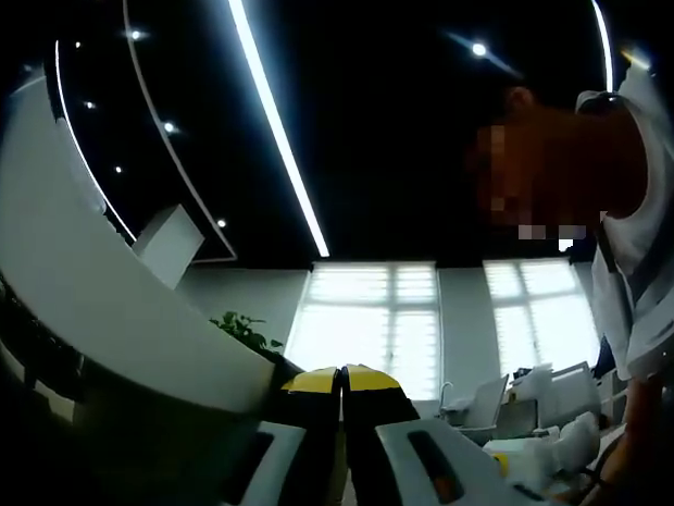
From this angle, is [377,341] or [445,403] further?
[377,341]

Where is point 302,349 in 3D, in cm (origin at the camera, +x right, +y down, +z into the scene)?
(-40.8, 114.3, 253.1)

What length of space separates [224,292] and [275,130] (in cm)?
267.7

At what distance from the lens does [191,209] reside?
3.097 metres

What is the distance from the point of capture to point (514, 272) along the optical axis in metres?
2.501

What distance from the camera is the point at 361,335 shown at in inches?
99.17

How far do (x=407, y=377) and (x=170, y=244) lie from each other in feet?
11.414

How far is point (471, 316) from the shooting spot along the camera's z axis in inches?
90.30

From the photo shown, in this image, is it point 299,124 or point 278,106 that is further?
point 299,124

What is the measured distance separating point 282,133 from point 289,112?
43.9cm

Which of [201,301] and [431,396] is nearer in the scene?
[431,396]

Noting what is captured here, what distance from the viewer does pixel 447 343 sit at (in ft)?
7.095

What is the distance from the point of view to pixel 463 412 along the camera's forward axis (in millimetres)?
1324

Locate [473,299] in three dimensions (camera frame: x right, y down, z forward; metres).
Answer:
(1.675, 0.573, 2.426)

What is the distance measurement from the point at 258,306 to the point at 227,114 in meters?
2.541

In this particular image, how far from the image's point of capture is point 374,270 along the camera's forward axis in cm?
314.8

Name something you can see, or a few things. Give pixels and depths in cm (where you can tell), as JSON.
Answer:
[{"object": "person", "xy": [638, 239]}, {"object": "plant", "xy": [241, 332], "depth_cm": 92.3}, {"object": "desk", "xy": [84, 294]}]

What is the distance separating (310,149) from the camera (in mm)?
2333
